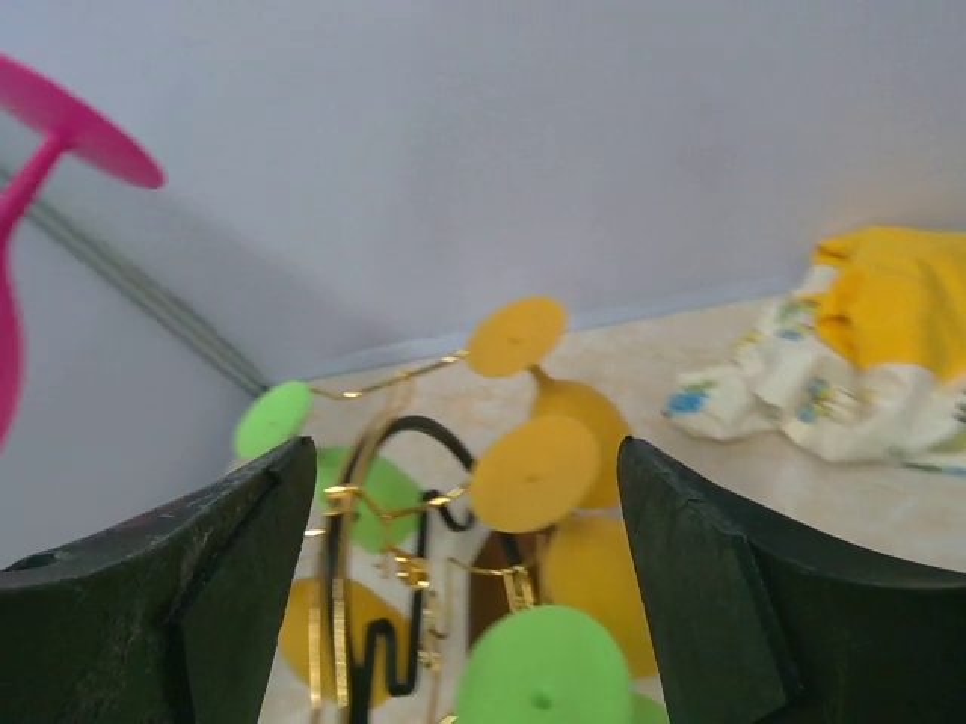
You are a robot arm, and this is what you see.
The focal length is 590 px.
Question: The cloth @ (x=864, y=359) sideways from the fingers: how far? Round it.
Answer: 30 centimetres to the right

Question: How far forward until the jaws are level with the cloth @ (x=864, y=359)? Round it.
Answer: around 22 centimetres

